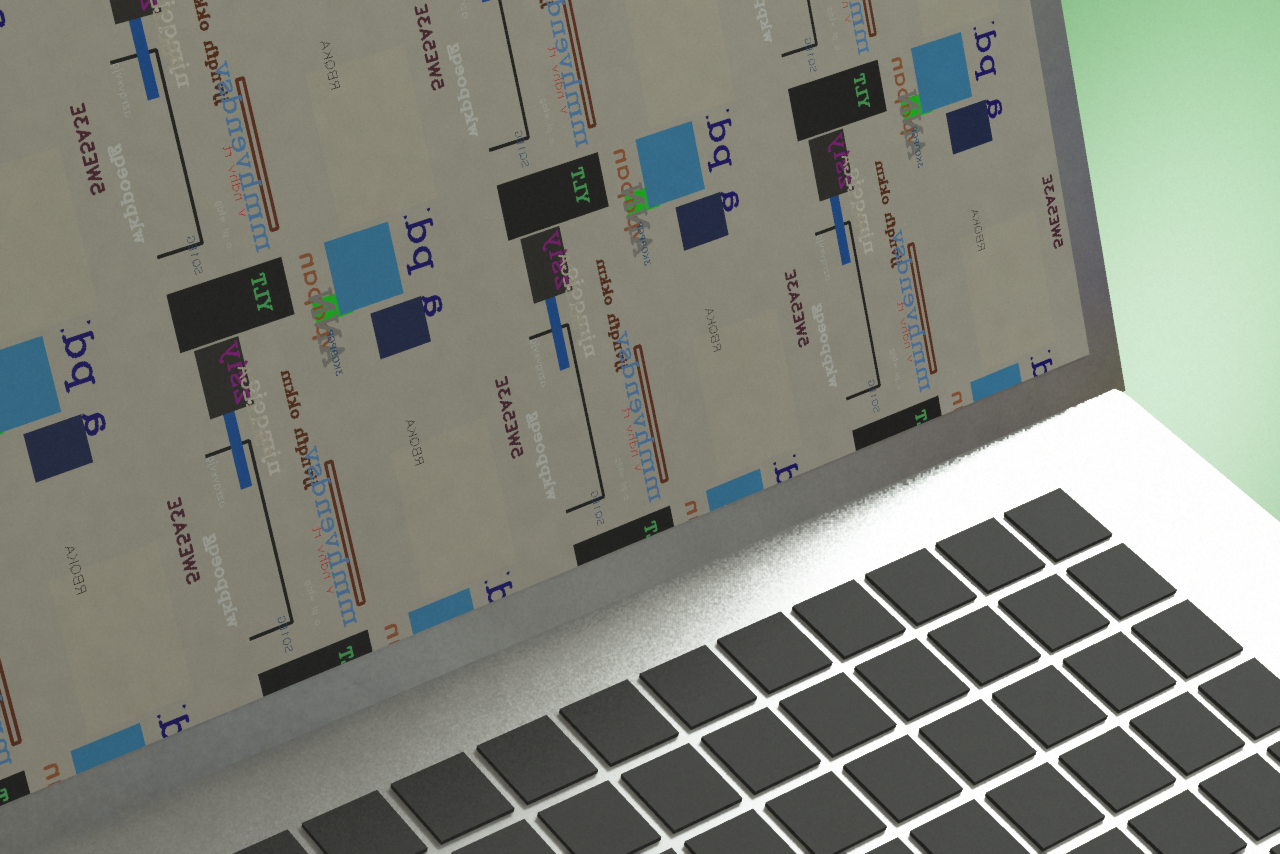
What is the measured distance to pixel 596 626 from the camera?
0.632 meters

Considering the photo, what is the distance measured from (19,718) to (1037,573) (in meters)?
0.211

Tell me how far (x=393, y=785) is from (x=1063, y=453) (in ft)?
0.582

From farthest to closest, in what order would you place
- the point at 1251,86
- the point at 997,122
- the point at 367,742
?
1. the point at 1251,86
2. the point at 997,122
3. the point at 367,742

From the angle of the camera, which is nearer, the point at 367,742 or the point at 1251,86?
the point at 367,742

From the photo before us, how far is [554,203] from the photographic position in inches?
24.40

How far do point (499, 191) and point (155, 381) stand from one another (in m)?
0.079

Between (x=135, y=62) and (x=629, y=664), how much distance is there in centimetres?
14.9

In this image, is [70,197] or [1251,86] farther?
[1251,86]

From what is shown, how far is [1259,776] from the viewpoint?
24.61 inches

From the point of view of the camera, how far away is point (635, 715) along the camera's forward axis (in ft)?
2.012

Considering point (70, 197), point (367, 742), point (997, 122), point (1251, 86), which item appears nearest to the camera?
point (70, 197)

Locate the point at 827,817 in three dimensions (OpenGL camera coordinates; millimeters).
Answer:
(34, -71, -601)

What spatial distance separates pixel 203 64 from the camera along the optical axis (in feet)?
1.881

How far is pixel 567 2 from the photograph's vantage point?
61.7cm

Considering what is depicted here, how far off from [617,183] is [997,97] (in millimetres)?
98

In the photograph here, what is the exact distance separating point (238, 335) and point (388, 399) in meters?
0.034

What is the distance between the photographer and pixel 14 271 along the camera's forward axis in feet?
1.824

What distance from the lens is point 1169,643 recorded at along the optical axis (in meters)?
0.650

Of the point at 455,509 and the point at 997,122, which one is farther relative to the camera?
the point at 997,122

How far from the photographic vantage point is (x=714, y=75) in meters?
0.639

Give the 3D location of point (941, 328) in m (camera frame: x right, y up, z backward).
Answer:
(0.062, 0.020, -0.680)

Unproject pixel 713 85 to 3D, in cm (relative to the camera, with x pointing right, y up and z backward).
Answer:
(1.4, 6.6, -63.9)
